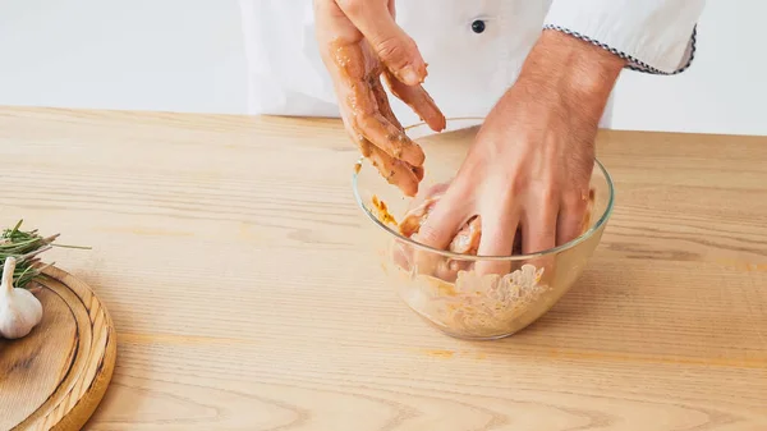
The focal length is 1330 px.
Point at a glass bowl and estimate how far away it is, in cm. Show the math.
Position in the image: (458, 274)
Edges: (356, 195), (565, 292)
Size in pixels = sqrt((565 - 356)**2 + (292 - 195)**2) = 230 px
Physical size ~ 18.3 cm
Depth = focal length * physical size / size in pixels = 1330 * 18.3 / 230 = 105.8 cm
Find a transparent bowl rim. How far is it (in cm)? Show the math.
Position in the image: (490, 257)
Edges: (357, 203), (600, 227)
Size in pixels = sqrt((600 - 357)**2 + (227 - 203)**2) = 244 px
Physical size ~ 19.2 cm
Depth = focal length * physical size / size in pixels = 1330 * 19.2 / 244 = 104.7 cm
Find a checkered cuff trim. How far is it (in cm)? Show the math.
Position in the image: (629, 58)
Edges: (543, 28), (689, 65)
Size in pixels = sqrt((689 - 543)**2 + (65 - 28)**2) = 151 px
Physical size ~ 12.7 cm
Depth = focal length * physical size / size in pixels = 1330 * 12.7 / 151 = 111.9 cm
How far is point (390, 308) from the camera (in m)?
1.113
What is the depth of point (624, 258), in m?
1.169
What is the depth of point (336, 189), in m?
1.257
